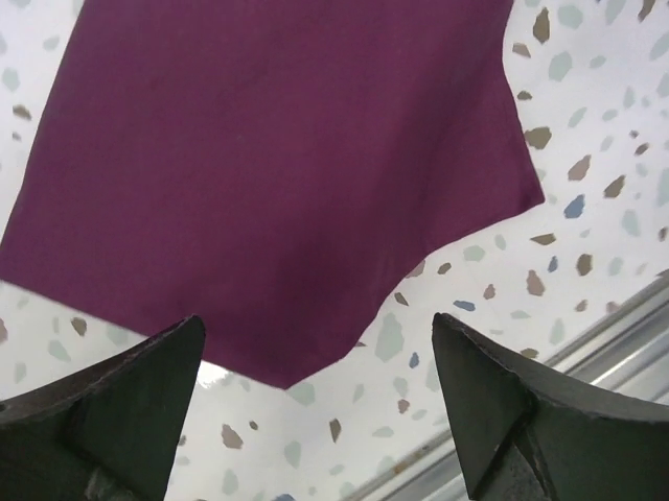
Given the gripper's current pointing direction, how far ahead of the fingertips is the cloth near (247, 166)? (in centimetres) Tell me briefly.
12.1 centimeters from the fingertips.

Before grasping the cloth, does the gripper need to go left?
Yes

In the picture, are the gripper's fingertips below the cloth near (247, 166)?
Yes.

